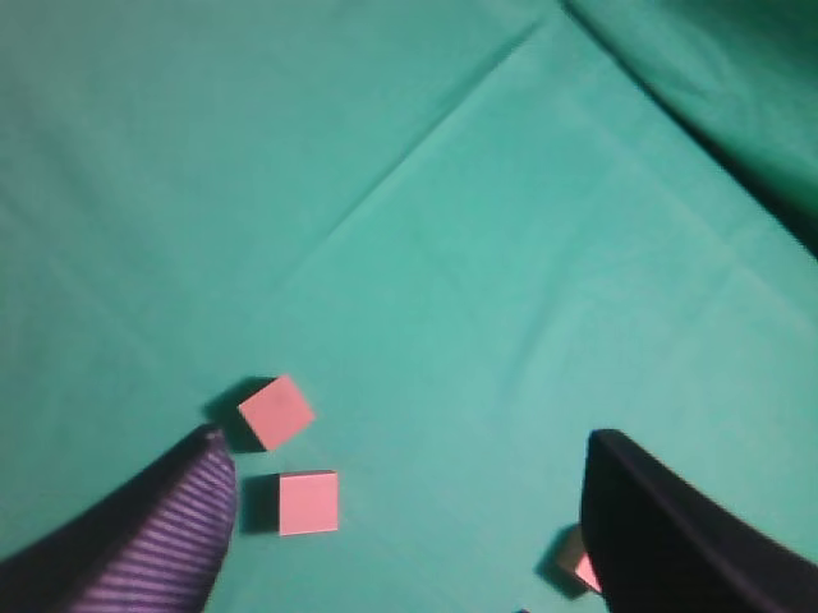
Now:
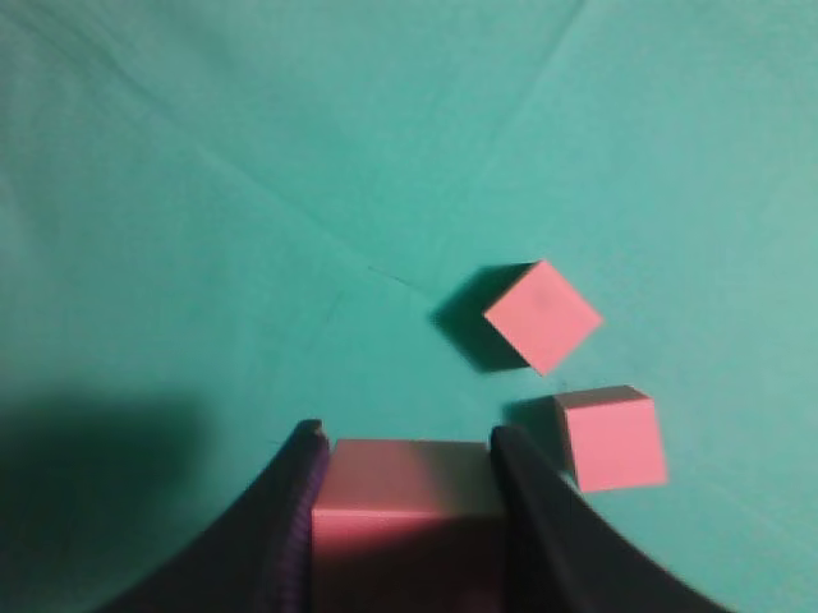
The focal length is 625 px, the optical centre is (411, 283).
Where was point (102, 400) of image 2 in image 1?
out of view
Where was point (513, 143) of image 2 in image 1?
[280, 299]
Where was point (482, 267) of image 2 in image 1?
[245, 377]
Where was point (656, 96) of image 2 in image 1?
[371, 286]
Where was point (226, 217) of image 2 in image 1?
[60, 316]
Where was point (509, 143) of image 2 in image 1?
[277, 298]
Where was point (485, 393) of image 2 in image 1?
hidden
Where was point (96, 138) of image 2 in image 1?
out of view
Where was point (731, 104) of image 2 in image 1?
[414, 299]
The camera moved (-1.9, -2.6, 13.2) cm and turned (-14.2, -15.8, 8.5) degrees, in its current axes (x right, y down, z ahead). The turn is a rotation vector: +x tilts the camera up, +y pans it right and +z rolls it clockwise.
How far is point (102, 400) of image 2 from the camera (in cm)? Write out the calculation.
Same point in image 1: out of view, so can't triangulate
Depth ~ 26.3 cm
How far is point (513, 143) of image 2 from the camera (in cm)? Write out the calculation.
Same point in image 1: (280, 299)
Lens distortion: small
Without the rotation = (280, 299) rotated by (14.2, 15.8, -8.5) degrees = (446, 149)
Disparity in x = 446 - 513 = -67 px
Pixels from centre = 446 - 411 = 35 px
Depth = (focal length * move right - pixels from centre * move ahead) / disparity = (625 * (-1.9) - 35 * 13.2) / (-67) = (-1187.5 - 462) / (-67) = -1649.5 / (-67) = 24.6 cm
